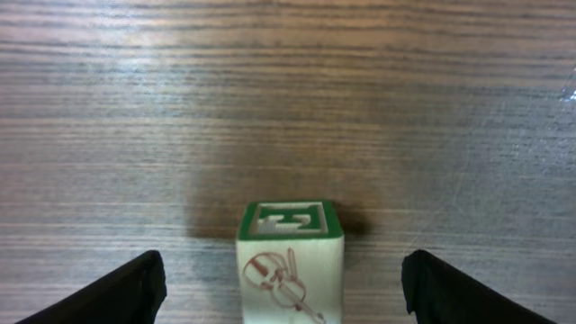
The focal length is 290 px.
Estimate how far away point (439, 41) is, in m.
0.094
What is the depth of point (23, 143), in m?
0.104
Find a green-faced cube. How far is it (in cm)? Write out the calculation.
Pixel: (291, 235)
Edge pixels: (238, 262), (342, 262)
Size in pixels = 342 − 238 = 104 px
Physical size ≈ 2.9 cm
Distance = focal length × physical size / size in pixels = 290 × 2.9 / 104 = 8.1 cm
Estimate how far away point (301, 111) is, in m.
0.100
